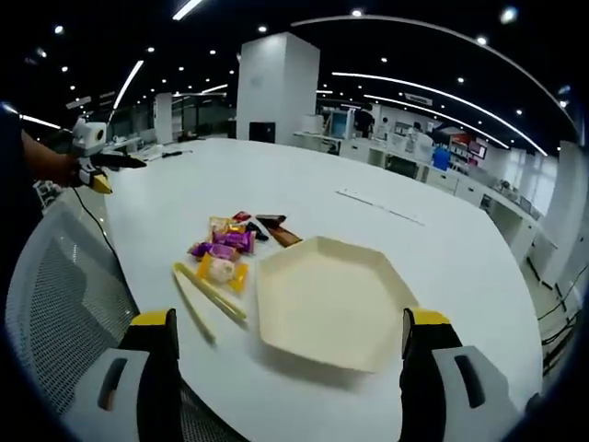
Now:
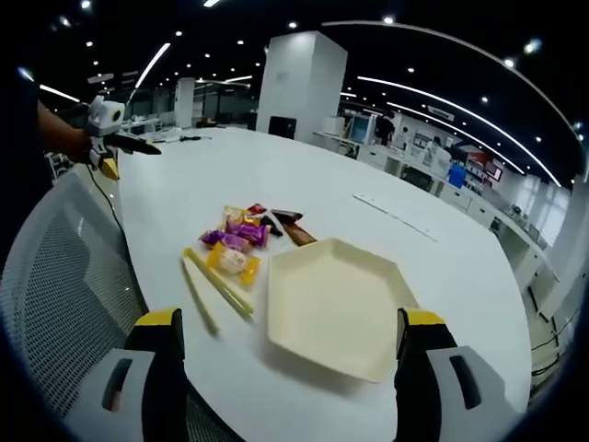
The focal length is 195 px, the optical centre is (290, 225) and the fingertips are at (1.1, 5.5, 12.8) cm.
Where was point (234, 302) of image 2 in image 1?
[227, 309]
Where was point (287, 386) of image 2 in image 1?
[286, 385]
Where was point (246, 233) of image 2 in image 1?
[232, 241]
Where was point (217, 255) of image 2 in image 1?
[206, 266]
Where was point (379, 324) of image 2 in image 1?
[372, 315]
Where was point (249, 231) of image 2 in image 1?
[235, 239]
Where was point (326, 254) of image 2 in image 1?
[311, 252]
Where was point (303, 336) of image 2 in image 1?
[295, 335]
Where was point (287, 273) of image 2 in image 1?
[275, 275]
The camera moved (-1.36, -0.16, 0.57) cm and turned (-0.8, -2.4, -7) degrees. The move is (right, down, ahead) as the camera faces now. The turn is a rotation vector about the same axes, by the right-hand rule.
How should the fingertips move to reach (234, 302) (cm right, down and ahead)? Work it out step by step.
Match in image 1: (227, 309)
Lens distortion: small
Corrected for the turn = (227, 309) rotated by (0.8, 2.4, 7) degrees = (227, 297)
Parallax in x = 227 − 234 = -7 px, too small to triangulate
Estimated depth ≈ 21.4 cm
Right of the camera ≈ -6.7 cm
Down from the camera ≈ 9.2 cm
Offset = (right, down, depth) − fingertips = (-6.7, 9.2, 21.4) − (1.1, 5.5, 12.8) = (-7.8, 3.7, 8.6) cm
Between the fingers? no
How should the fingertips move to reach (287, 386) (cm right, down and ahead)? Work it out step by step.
Match in image 1: (286, 385)
Lens distortion: too large to triangulate
Estimated depth ≈ 13.8 cm
Right of the camera ≈ -0.3 cm
Down from the camera ≈ 15.3 cm
Offset = (right, down, depth) − fingertips = (-0.3, 15.3, 13.8) − (1.1, 5.5, 12.8) = (-1.4, 9.8, 1.0) cm
Between the fingers? no
